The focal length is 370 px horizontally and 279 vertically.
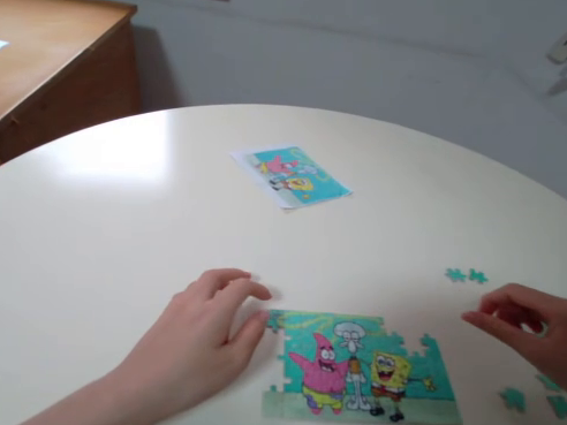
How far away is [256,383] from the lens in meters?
0.266

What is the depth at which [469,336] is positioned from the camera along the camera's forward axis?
33.6 centimetres

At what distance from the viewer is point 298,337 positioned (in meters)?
0.300

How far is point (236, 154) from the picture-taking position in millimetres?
476

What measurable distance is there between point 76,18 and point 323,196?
0.836m

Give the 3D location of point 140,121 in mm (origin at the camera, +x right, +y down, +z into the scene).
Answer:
(-201, -169, 510)

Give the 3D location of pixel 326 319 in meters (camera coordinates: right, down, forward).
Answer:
(0.036, 0.122, 0.315)

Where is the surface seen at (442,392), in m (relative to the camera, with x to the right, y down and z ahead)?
(0.123, 0.186, 0.291)

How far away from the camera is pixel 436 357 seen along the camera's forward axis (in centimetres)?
31.2

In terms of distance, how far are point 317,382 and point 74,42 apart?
85.2 centimetres

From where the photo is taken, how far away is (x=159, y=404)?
195mm

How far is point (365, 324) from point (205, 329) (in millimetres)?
157

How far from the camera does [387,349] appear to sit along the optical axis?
1.008ft

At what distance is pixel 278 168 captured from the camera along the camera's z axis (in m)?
0.471

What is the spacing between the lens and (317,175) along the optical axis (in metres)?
0.475
